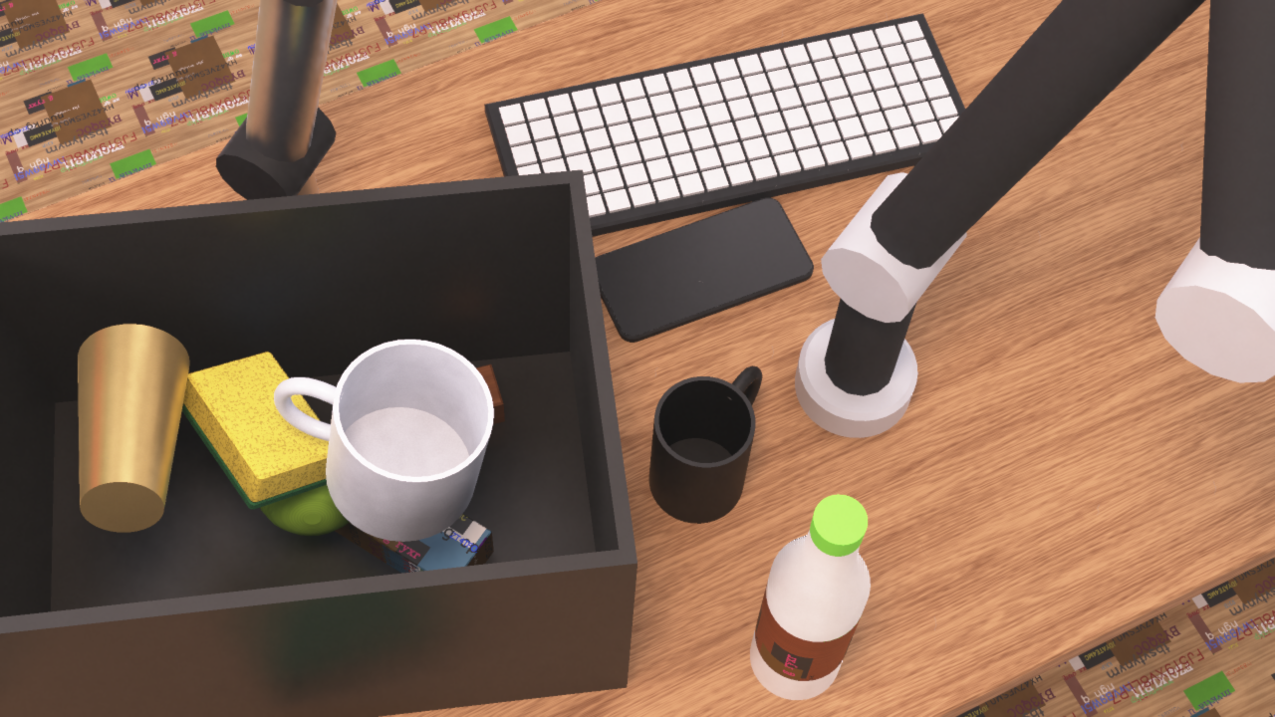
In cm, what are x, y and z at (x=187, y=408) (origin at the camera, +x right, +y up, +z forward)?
(-27.7, -3.1, 111.6)

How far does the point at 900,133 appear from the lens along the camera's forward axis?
1380 mm

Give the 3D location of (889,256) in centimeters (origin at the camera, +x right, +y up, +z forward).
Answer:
(15.1, 6.1, 108.8)

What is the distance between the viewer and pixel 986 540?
1244 millimetres

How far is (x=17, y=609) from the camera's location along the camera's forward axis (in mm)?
1113

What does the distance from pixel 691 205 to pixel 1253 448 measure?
1.439 ft

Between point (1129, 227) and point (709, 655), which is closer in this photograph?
point (709, 655)

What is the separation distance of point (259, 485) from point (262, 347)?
186 mm

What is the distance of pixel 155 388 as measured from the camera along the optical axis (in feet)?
3.45

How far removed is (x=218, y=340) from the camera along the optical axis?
48.01 inches

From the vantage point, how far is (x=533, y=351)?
4.236 ft

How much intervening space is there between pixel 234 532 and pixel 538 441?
21.5cm

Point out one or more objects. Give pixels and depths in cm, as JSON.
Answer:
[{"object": "bottle", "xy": [813, 602], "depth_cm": 105.0}, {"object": "cup", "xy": [128, 423], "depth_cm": 103.0}]

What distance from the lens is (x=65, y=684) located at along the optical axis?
1.04 m

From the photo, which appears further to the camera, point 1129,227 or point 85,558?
point 1129,227

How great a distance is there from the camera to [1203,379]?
1308mm

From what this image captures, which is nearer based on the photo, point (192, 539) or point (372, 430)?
point (372, 430)

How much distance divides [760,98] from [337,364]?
0.39m
